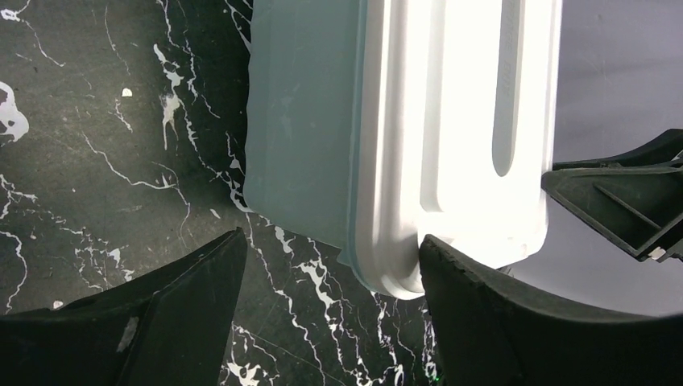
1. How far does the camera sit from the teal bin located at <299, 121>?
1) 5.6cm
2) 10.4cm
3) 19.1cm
3
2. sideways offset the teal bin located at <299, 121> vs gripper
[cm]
left 1.7cm
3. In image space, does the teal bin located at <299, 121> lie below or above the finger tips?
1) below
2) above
2
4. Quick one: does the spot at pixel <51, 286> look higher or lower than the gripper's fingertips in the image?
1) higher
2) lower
2
